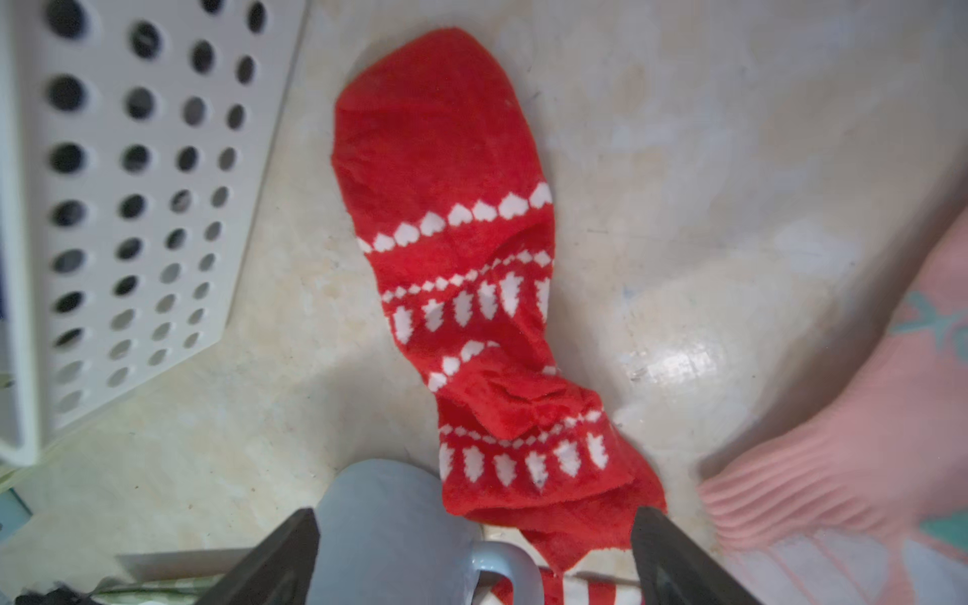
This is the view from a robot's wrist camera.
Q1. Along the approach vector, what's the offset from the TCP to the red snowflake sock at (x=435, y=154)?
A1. 7.3 centimeters

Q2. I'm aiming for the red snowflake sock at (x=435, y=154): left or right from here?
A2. Left

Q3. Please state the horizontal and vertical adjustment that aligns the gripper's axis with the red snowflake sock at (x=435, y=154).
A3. Left: 1.7 centimeters; up: 8.3 centimeters

